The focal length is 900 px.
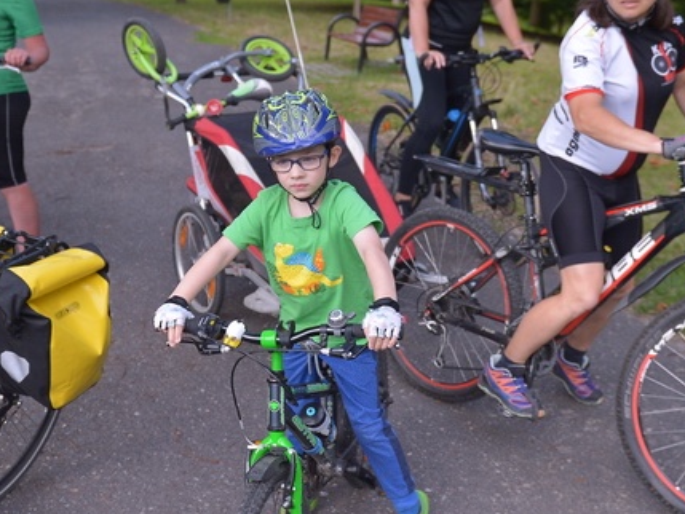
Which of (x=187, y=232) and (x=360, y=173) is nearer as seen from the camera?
(x=360, y=173)

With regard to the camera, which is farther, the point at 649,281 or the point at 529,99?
the point at 529,99

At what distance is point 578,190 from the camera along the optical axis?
11.9ft

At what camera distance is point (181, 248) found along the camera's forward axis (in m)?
5.43

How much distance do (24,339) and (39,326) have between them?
66mm

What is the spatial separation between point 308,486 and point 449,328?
1583 millimetres

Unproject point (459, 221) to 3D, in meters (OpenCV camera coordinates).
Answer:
(0.55, -0.17, 4.20)

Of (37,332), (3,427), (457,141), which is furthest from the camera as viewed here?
(457,141)

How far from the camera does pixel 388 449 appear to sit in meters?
3.10

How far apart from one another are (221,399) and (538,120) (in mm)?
6502

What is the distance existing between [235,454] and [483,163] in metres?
2.76

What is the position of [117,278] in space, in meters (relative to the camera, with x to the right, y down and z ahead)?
(-1.46, 0.14, 5.81)

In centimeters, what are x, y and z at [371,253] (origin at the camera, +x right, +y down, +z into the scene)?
(9, -1, 285)

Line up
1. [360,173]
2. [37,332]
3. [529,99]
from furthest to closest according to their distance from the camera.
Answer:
[529,99], [360,173], [37,332]

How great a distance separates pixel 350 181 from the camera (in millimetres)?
4402

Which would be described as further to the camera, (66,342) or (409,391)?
(409,391)

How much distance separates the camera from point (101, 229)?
671 centimetres

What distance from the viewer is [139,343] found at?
495 cm

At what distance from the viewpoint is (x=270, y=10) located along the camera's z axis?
25.3 meters

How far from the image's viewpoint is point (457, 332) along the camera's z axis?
14.6 feet

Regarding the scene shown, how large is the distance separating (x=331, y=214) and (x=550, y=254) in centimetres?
144

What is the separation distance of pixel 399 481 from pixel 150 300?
273cm

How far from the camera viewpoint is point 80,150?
9.02 m
